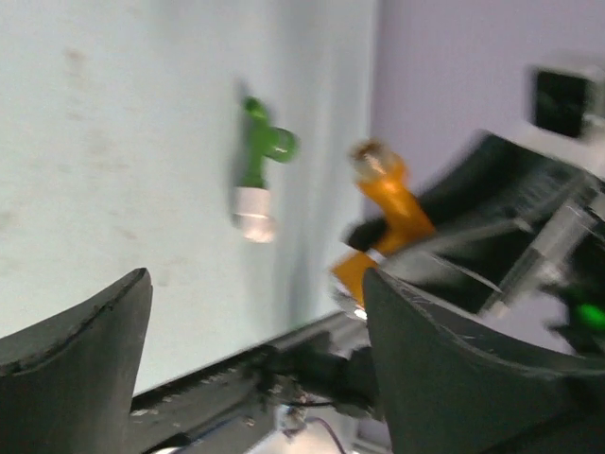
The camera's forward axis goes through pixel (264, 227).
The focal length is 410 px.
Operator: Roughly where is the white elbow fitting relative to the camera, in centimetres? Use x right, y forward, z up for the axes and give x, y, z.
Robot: (-0.7, 43.4, 0.4)
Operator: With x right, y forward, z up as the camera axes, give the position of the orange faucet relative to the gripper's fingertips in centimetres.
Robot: (6.1, 5.7, 4.8)
